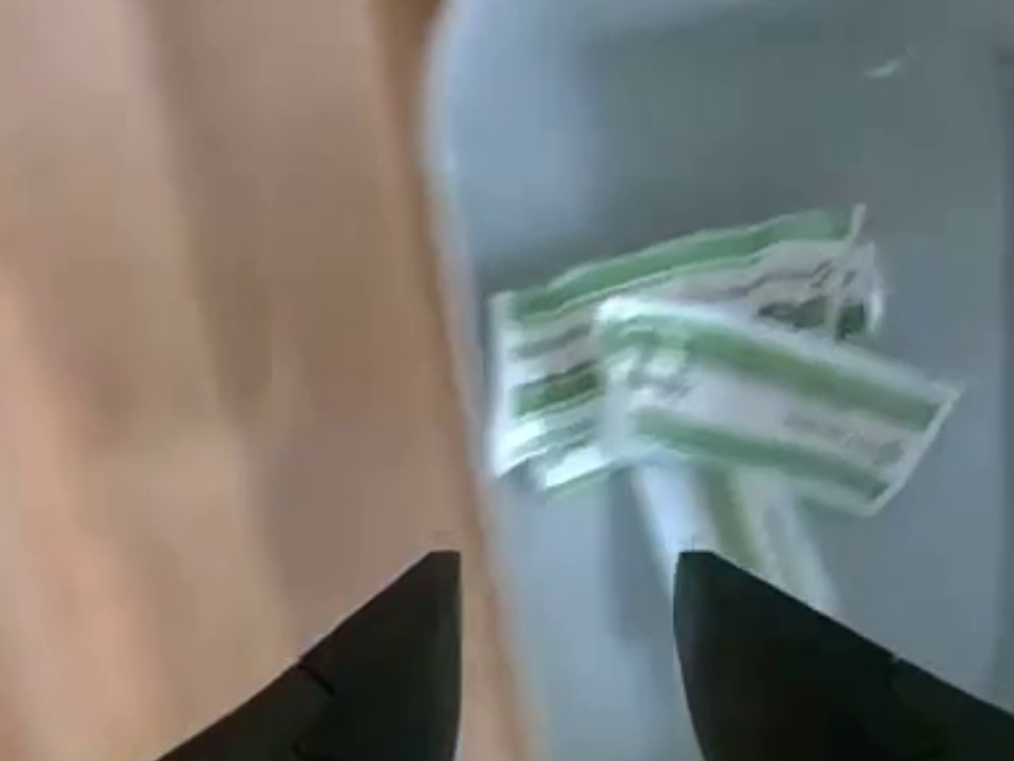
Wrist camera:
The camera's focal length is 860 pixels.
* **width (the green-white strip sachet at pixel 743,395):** 1.2 inches
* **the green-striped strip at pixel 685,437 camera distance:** 7.3 inches
